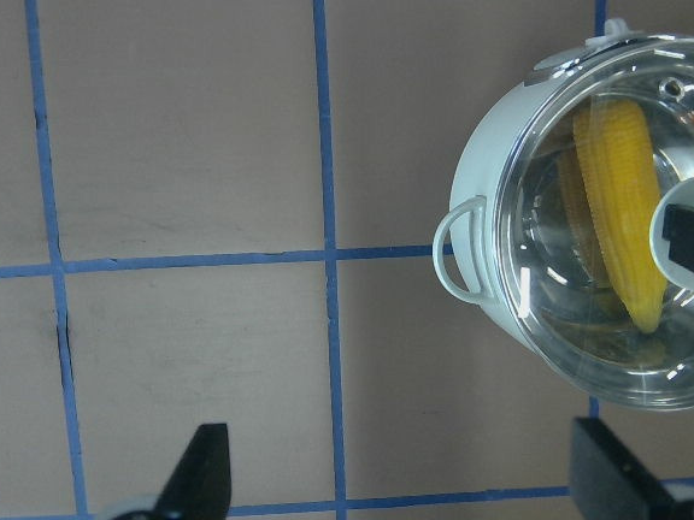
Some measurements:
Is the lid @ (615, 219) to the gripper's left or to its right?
Right, as far as I can tell.
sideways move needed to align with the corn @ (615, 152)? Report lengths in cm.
17.5 cm to the right, more or less.
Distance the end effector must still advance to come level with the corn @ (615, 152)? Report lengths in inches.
Approx. 9.7 in.
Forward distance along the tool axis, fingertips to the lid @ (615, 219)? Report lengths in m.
0.254 m in the pointing direction.
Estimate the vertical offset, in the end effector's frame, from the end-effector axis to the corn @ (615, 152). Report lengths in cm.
You'd move 9.0 cm up.
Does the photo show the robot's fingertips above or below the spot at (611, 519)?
The robot's fingertips appear above the spot at (611, 519) in the photo.
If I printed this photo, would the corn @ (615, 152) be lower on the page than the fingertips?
No.
